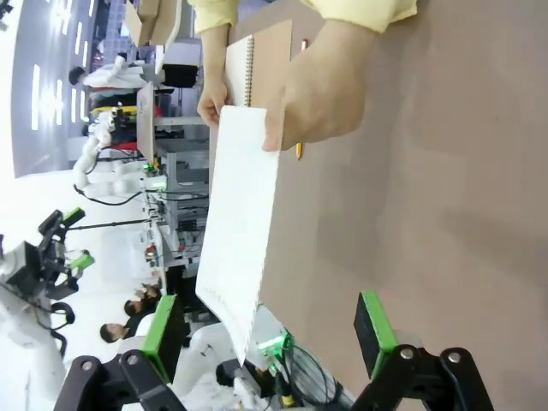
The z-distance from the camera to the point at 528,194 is 18 centimetres.
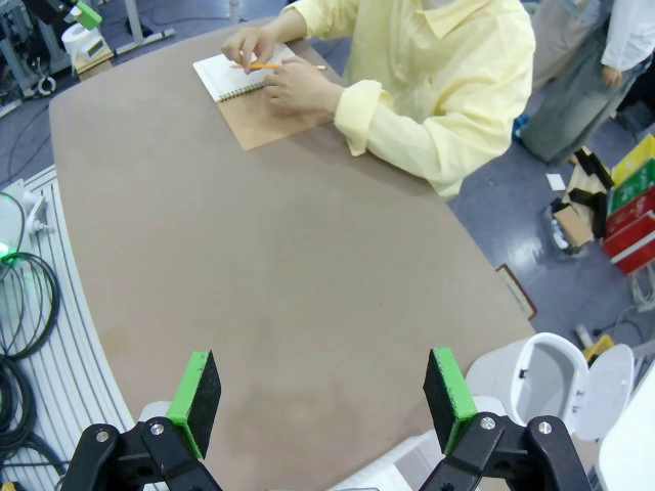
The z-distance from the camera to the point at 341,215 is 58 centimetres.
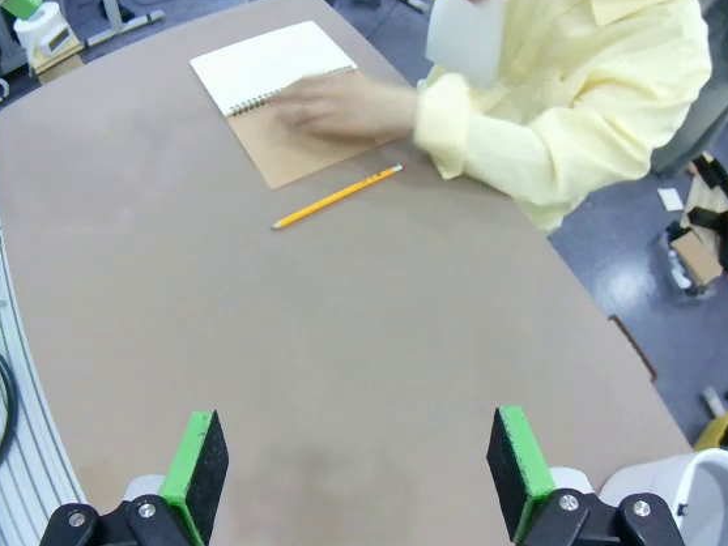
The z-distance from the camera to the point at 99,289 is 47 centimetres.
